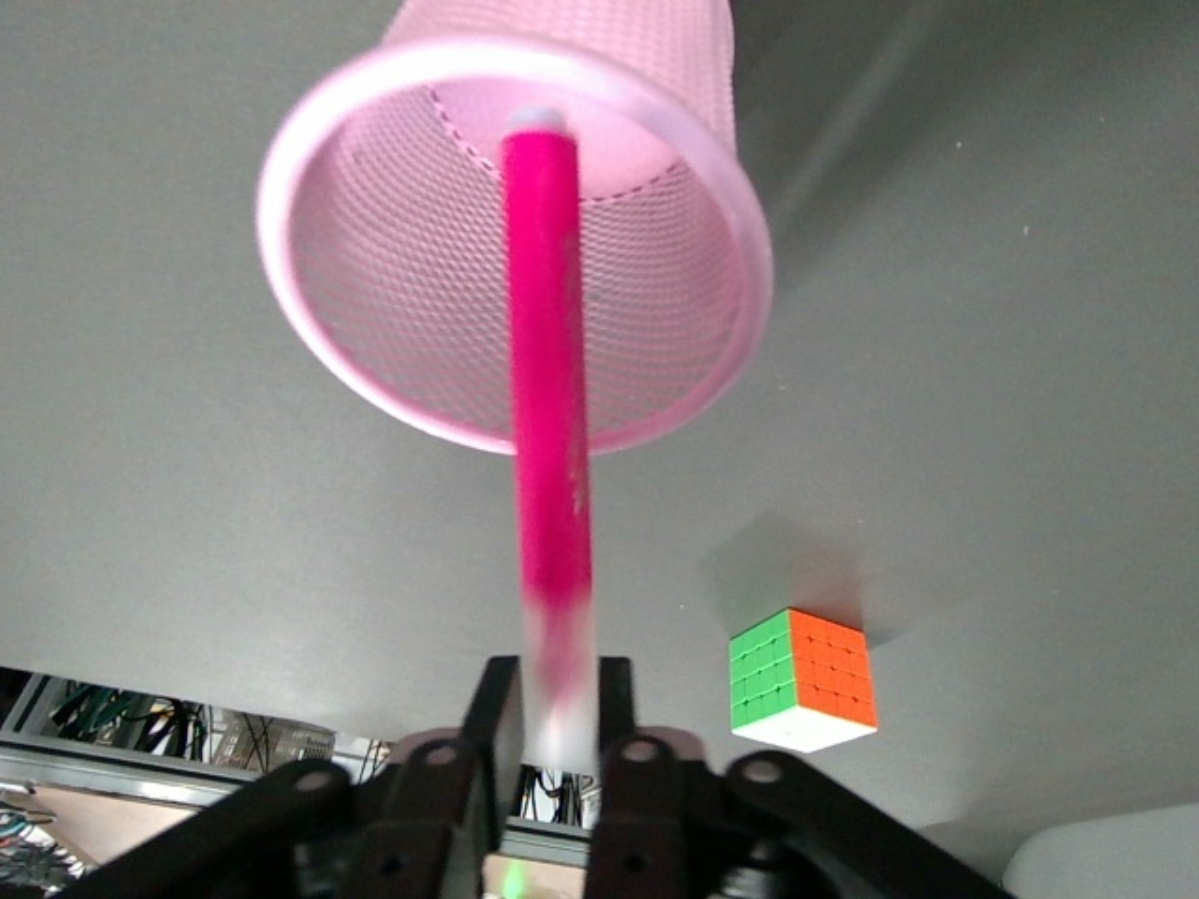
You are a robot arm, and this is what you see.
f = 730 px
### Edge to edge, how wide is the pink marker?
1.3 cm

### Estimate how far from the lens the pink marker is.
12.2 cm

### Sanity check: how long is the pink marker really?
12.6 cm

